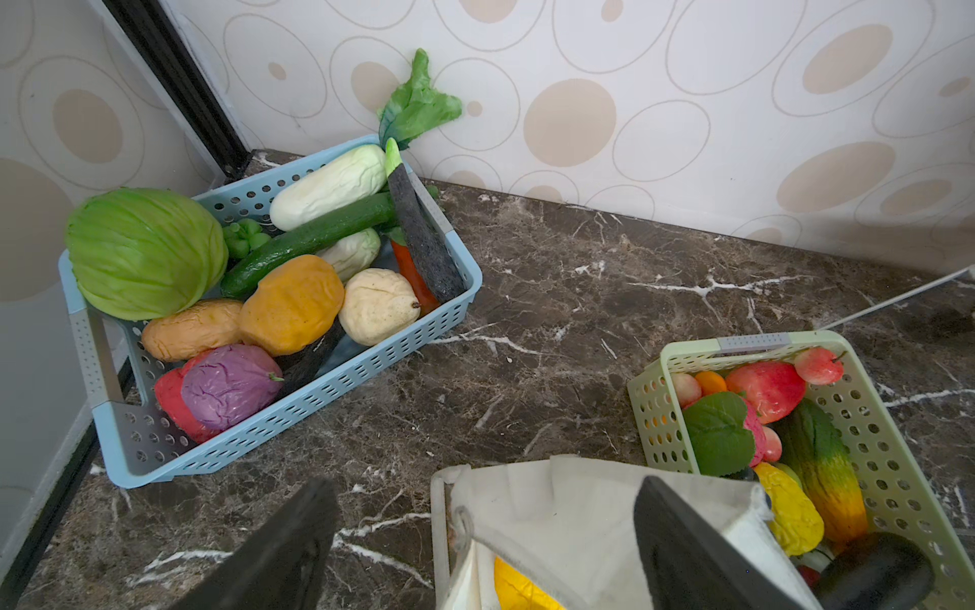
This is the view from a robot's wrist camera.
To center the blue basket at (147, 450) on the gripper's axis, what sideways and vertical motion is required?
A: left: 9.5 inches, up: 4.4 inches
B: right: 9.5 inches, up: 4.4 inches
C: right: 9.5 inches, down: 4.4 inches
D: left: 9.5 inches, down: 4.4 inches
D
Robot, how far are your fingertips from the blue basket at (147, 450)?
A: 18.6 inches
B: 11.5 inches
B
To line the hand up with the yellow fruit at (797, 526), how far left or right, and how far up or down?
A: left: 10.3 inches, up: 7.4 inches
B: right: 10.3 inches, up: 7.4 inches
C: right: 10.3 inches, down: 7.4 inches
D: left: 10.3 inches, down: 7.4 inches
C
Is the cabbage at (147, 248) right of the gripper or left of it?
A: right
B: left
B
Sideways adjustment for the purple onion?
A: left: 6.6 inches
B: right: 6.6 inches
A
